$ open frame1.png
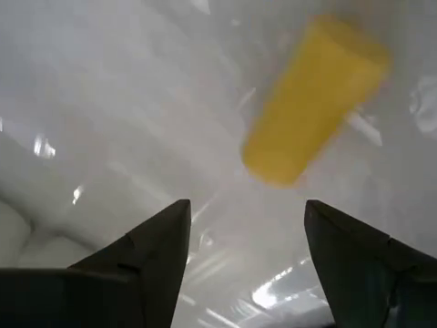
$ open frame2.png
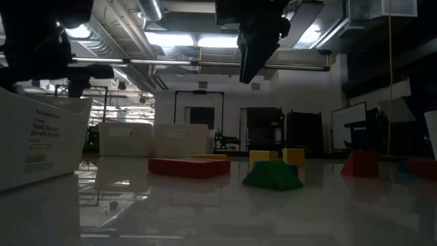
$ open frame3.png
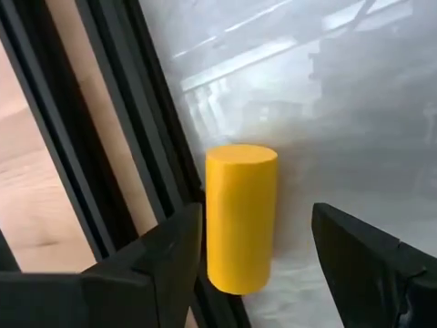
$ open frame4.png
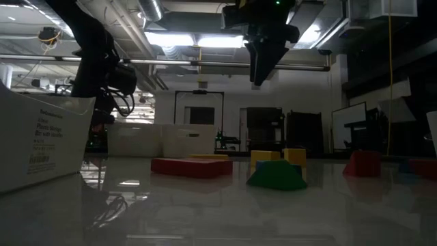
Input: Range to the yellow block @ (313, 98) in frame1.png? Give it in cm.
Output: 10.5 centimetres
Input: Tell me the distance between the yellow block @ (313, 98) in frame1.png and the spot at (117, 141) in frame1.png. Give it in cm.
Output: 11.7 centimetres
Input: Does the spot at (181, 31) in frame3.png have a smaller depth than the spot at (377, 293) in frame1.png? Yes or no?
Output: No
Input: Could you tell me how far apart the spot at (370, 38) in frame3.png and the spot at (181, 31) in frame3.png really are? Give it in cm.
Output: 8.0 centimetres
